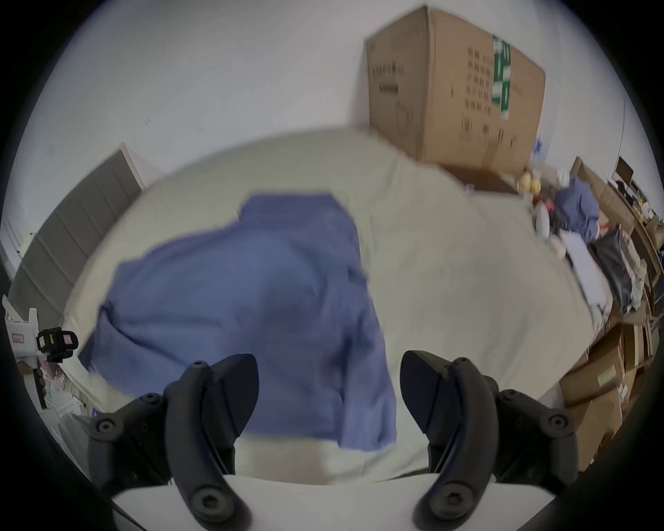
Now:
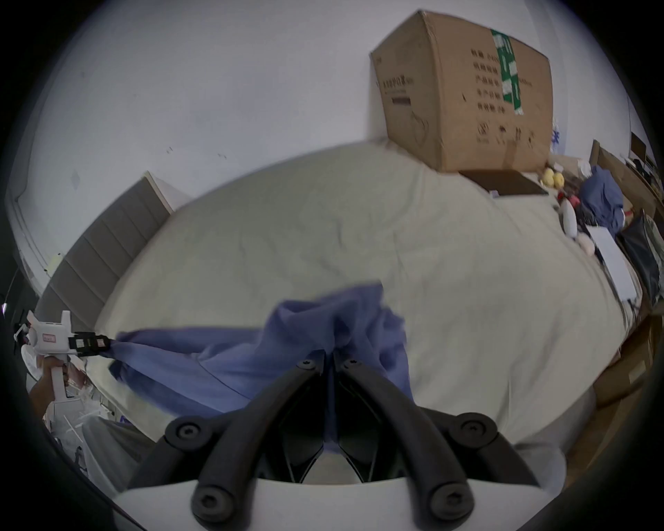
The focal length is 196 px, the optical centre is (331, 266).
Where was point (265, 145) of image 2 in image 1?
[244, 122]
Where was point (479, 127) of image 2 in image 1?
[462, 123]
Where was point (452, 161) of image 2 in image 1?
[432, 152]
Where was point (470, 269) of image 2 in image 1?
[444, 257]
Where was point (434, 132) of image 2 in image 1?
[419, 124]
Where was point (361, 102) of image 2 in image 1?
[348, 87]
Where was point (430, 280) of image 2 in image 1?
[403, 265]
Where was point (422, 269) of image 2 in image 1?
[396, 254]
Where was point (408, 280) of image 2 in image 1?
[382, 263]
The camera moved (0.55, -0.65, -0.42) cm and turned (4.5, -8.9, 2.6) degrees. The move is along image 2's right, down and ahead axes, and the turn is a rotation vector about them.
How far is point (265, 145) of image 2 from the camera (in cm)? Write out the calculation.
Same point in image 1: (244, 122)
Lens distortion: too large to triangulate
Estimated depth: about 89.0 cm
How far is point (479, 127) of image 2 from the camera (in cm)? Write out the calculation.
Same point in image 1: (462, 123)
Lens distortion: too large to triangulate
Estimated depth: about 37.0 cm
